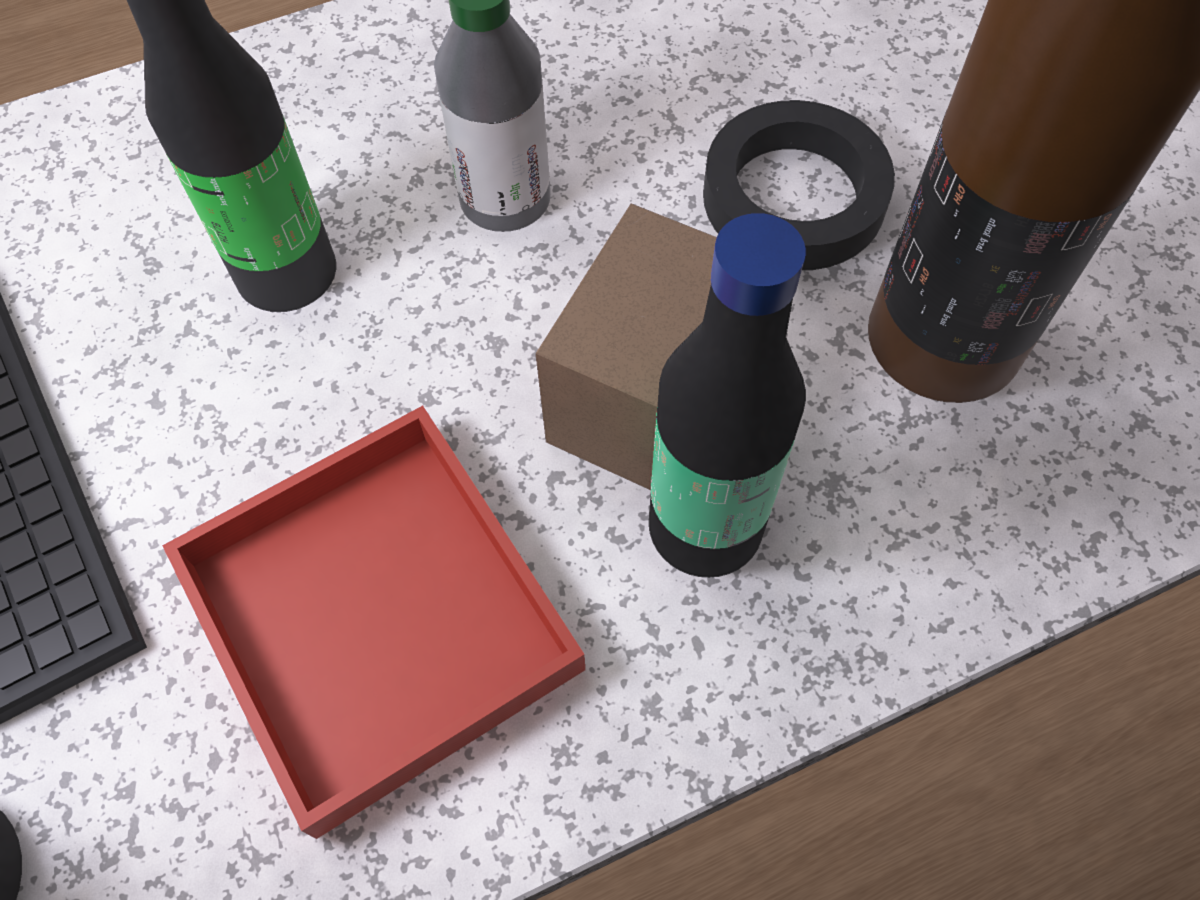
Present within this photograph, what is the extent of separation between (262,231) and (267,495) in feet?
0.455

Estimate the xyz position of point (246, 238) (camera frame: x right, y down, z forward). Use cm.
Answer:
(-18.5, -11.1, 56.7)

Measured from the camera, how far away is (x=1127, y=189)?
0.450m

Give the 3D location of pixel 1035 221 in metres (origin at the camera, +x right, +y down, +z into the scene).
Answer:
(0.185, -0.097, 0.459)

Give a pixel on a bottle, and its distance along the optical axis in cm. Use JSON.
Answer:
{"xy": [729, 405], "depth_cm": 41.1}

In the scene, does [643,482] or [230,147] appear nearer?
[230,147]

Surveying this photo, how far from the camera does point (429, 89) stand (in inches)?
27.78

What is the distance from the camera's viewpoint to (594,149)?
26.82 inches

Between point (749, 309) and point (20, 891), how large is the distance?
0.414m

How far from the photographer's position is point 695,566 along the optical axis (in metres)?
0.540

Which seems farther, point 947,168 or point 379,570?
point 379,570

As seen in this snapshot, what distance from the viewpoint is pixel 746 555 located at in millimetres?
540

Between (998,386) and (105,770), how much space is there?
1.621 feet

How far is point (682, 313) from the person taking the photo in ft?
1.687

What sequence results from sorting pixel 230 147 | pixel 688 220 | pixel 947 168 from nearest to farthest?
pixel 947 168
pixel 230 147
pixel 688 220

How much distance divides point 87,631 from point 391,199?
0.304m

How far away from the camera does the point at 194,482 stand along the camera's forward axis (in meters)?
0.578

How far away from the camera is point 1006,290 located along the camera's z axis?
50.2cm
